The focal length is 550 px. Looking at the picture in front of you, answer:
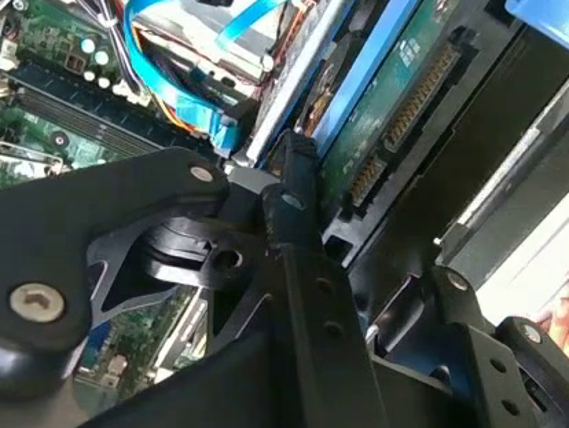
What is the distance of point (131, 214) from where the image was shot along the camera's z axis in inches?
3.56

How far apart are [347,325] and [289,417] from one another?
20 millimetres

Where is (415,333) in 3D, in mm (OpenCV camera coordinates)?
(28, 26, 115)

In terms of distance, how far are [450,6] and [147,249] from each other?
3.17 inches

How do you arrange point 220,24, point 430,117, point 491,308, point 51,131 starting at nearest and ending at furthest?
point 430,117, point 220,24, point 51,131, point 491,308

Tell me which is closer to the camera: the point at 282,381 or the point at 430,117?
the point at 282,381

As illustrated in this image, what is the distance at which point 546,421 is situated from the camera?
0.10 metres

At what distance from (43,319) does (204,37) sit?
23.4 centimetres

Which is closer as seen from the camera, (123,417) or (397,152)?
(123,417)

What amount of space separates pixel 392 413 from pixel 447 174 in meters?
0.06

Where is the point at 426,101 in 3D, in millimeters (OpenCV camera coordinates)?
(31, -25, 119)

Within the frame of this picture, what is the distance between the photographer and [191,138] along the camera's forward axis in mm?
343

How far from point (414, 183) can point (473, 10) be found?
0.04 meters

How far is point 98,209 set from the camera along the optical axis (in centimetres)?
8.7

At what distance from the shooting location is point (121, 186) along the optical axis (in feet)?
0.31

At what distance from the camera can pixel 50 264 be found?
2.89 inches

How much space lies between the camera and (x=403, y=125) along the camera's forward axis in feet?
0.40

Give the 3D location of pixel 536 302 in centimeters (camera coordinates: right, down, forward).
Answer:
(21.0, 7.3, 44.3)

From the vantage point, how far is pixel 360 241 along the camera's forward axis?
133 mm

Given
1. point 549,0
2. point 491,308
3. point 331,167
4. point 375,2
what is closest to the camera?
point 549,0

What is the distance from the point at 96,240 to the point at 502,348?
0.07 meters

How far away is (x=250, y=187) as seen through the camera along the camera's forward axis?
0.408 ft
